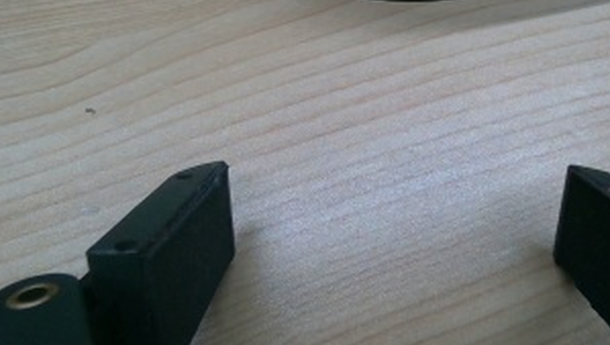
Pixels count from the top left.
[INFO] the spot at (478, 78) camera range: 12.5 cm
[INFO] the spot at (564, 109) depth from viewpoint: 11.7 cm
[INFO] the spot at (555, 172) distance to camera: 10.9 cm
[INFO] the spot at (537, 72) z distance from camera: 12.4 cm
